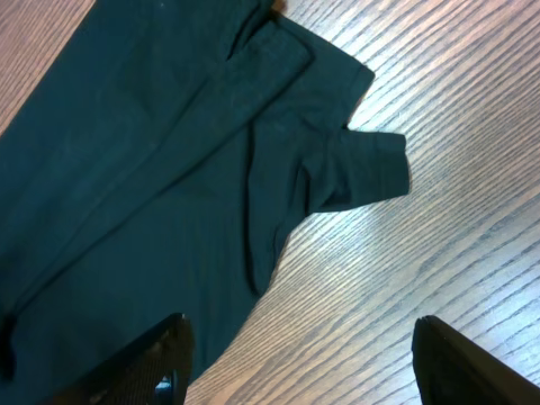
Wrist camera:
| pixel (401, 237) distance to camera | 248 millimetres |
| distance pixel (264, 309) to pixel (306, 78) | 181 millimetres |
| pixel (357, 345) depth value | 274 millimetres |
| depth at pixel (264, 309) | 296 millimetres |
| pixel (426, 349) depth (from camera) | 83 millimetres |
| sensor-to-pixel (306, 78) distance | 250 millimetres |
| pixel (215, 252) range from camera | 296 millimetres |
